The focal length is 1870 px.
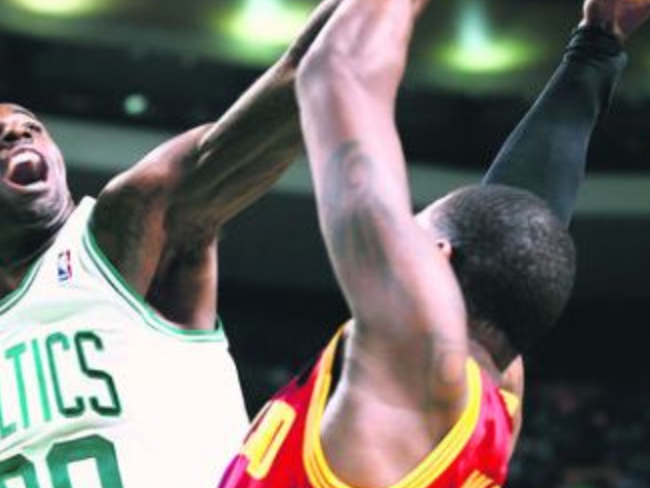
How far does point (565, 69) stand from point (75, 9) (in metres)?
17.1

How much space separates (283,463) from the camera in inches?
101

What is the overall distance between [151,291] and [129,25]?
55.6ft

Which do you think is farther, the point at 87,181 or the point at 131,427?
the point at 87,181

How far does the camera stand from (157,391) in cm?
364

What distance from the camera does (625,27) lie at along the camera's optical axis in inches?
134

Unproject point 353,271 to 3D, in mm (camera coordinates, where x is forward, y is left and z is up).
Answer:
(2432, -36, -35)

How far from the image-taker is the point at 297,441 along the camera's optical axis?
8.35 feet

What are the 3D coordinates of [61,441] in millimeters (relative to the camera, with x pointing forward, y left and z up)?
(3607, 512, -382)

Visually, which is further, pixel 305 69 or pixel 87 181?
pixel 87 181

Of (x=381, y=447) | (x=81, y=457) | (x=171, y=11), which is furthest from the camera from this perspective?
(x=171, y=11)

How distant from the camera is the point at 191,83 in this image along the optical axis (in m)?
20.9

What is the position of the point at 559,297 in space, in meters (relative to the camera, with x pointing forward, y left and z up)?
(2.62, -0.33, -0.07)

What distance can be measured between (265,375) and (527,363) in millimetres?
3358

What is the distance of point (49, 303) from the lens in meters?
3.73

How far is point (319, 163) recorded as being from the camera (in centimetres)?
251

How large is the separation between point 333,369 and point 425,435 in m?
0.18

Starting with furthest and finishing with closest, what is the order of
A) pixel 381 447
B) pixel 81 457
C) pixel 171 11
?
pixel 171 11 > pixel 81 457 > pixel 381 447

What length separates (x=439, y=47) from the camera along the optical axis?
20738mm

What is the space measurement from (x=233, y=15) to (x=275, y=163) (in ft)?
54.4

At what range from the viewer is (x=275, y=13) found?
65.1ft

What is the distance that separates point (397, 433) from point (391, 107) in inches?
18.1

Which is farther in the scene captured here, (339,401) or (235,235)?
(235,235)
